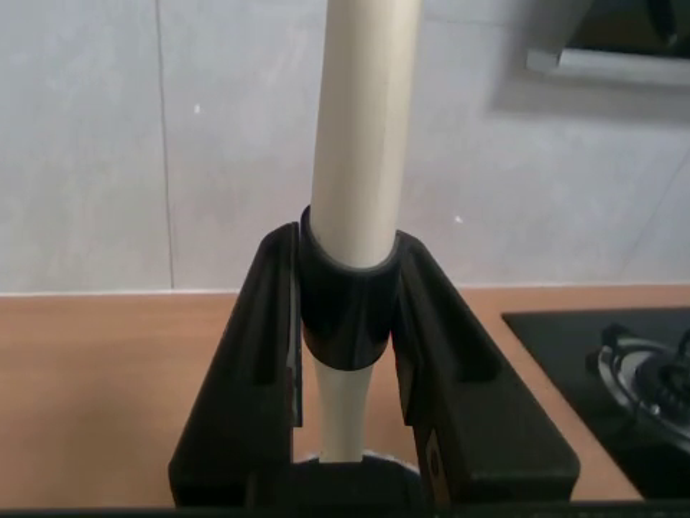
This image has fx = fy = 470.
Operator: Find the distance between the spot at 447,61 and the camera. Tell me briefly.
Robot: Roughly 570 millimeters from the viewpoint.
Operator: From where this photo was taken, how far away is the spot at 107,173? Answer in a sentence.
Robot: It's 535 millimeters away.
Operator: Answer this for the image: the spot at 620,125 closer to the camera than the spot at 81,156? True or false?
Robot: False
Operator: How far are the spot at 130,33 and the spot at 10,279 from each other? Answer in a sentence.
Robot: It comes to 358 millimeters.
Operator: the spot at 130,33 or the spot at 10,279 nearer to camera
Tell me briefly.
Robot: Going with the spot at 130,33.
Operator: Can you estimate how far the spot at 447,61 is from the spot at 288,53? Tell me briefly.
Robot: Just about 192 millimeters.
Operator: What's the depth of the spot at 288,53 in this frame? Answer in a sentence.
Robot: I'd say 516 millimeters.
